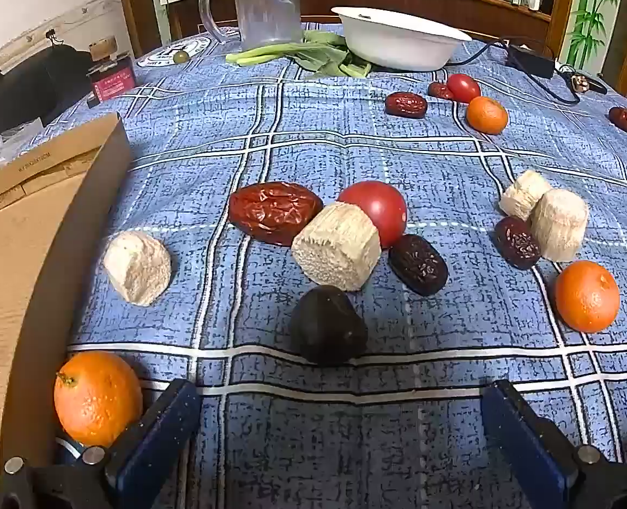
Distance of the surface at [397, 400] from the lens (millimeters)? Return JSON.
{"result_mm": 103}

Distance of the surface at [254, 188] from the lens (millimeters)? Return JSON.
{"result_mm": 151}

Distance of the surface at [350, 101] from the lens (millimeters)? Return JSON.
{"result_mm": 250}

